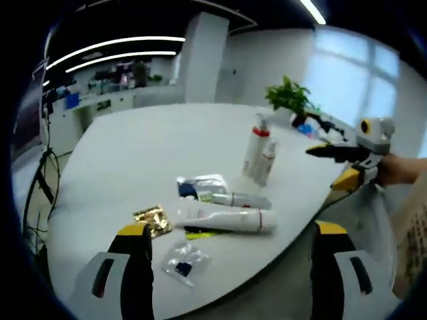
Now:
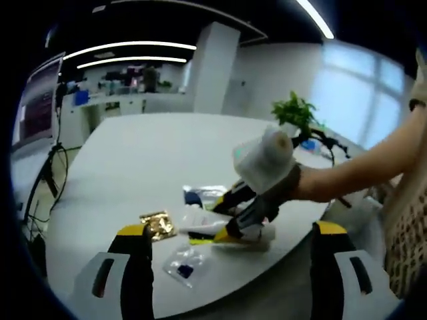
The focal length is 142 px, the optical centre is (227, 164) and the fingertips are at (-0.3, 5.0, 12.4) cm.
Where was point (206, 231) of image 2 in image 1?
[203, 223]
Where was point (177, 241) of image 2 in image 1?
[173, 236]
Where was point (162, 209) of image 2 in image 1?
[156, 204]
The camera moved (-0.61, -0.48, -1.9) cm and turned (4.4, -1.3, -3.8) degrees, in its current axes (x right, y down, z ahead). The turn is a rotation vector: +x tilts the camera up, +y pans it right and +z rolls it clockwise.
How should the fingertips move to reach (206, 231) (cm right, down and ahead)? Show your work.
Same point in image 1: (203, 223)
Lens distortion: small
Corrected for the turn = (203, 223) rotated by (-4.4, 1.3, 3.8) degrees = (201, 234)
Shift in x = 201 - 206 = -5 px, too small to triangulate
Depth ~ 23.6 cm
Right of the camera ~ -3.8 cm
Down from the camera ~ 12.2 cm
From the fingertips = (right, down, depth) - fingertips = (-3.8, 12.2, 23.6) - (-0.3, 5.0, 12.4) = (-3.5, 7.2, 11.2) cm
Between the fingers? no
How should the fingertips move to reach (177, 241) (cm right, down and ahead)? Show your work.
Same point in image 1: (173, 236)
Lens distortion: too large to triangulate
Depth ~ 21.9 cm
Right of the camera ~ -9.1 cm
Down from the camera ~ 14.0 cm
From the fingertips = (right, down, depth) - fingertips = (-9.1, 14.0, 21.9) - (-0.3, 5.0, 12.4) = (-8.8, 9.0, 9.5) cm
Between the fingers? no
